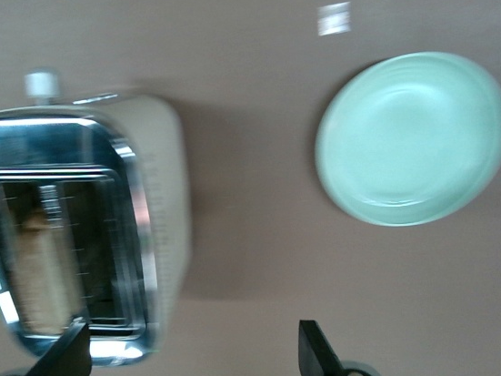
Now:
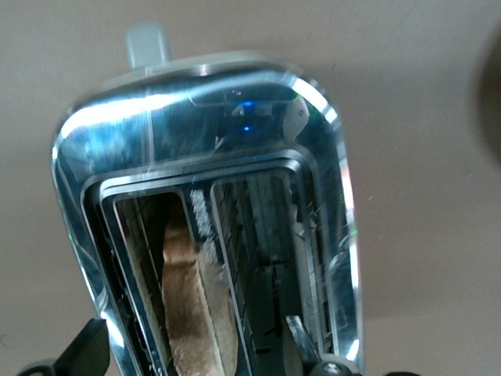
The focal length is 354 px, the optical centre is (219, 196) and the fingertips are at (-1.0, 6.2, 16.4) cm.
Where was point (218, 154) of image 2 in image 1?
[60, 164]
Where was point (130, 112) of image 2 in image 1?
[5, 130]
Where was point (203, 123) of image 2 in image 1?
[49, 144]
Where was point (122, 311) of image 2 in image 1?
out of view
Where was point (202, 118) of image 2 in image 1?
[49, 141]
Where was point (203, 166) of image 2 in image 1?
[51, 170]
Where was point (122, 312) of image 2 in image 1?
out of view
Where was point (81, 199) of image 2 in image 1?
out of view
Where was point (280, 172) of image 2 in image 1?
[100, 182]
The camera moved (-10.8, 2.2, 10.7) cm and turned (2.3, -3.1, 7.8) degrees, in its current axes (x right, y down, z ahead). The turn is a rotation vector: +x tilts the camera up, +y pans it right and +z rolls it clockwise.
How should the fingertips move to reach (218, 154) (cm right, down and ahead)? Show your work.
Match in image 1: (60, 164)
Lens distortion: small
Corrected for the turn = (60, 164) rotated by (-2.3, 3.1, -7.8) degrees = (81, 199)
Shift in x = 81 - 218 = -137 px
Pixels from centre = 81 - 219 = -138 px
Depth = (focal length * move right - pixels from centre * move ahead) / shift = (354 * (-10.8) - (-138) * 10.7) / (-137) = (-3823.2 - (-1476.6)) / (-137) = -2346.6 / (-137) = 17.1 cm
Right of the camera = (x - centre x) * depth / focal length = (218 - 219) * 17.1 / 354 = 0.0 cm
Down from the camera = (y - centre y) * depth / focal length = (154 - 196) * 17.1 / 354 = -2.0 cm
Offset = (right, down, depth) - fingertips = (0.0, -2.0, 17.1) - (-1.0, 6.2, 16.4) = (1.0, -8.2, 0.7) cm
Between the fingers? no
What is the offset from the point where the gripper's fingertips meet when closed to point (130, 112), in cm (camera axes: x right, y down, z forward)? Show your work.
Match in image 1: (5, 130)
Lens distortion: small
Corrected for the turn = (5, 130) rotated by (-2.3, 3.1, -7.8) degrees = (26, 174)
Shift in x = 26 - 130 = -104 px
Pixels from centre = 26 - 219 = -193 px
Depth = (focal length * move right - pixels from centre * move ahead) / shift = (354 * (-10.8) - (-193) * 10.7) / (-104) = (-3823.2 - (-2065.1)) / (-104) = -1758.1 / (-104) = 16.9 cm
Right of the camera = (x - centre x) * depth / focal length = (130 - 219) * 16.9 / 354 = -4.2 cm
Down from the camera = (y - centre y) * depth / focal length = (112 - 196) * 16.9 / 354 = -4.0 cm
Offset = (right, down, depth) - fingertips = (-4.2, -4.0, 16.9) - (-1.0, 6.2, 16.4) = (-3.2, -10.2, 0.5) cm
Between the fingers? no
